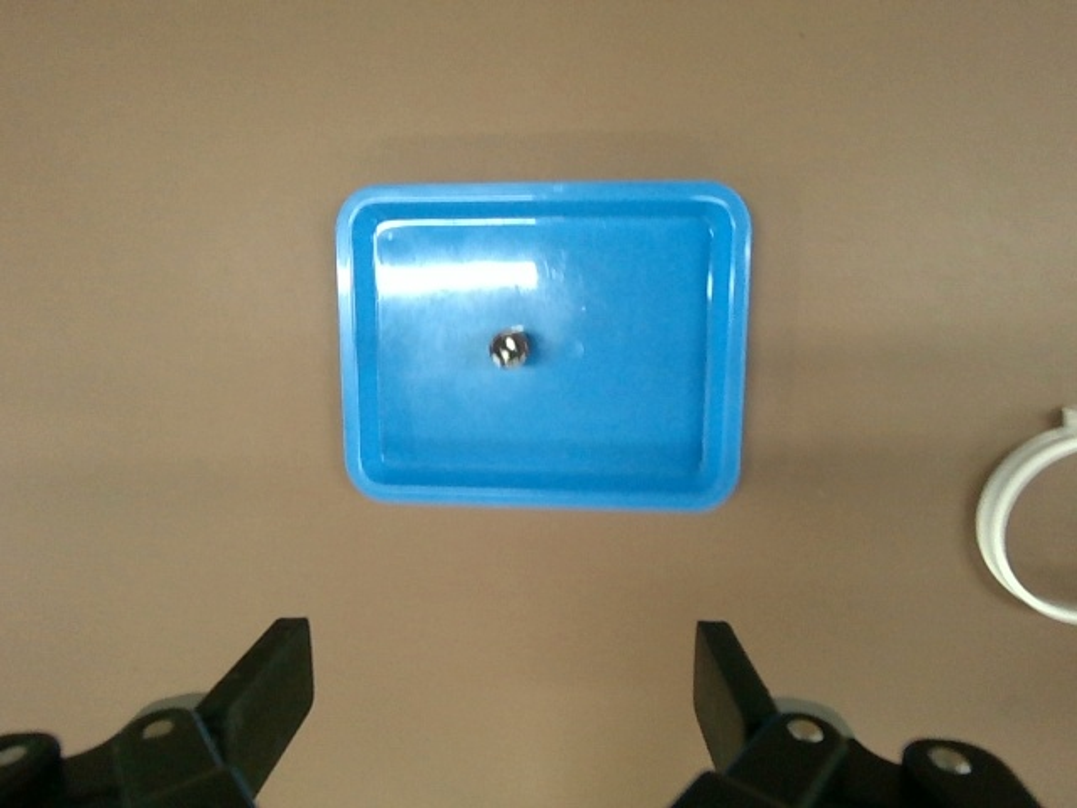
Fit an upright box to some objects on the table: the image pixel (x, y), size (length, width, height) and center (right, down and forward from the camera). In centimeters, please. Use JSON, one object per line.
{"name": "blue plastic tray", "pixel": [504, 344], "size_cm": [33.1, 26.1, 3.2], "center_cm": [0.0, -4.5, 54.7]}

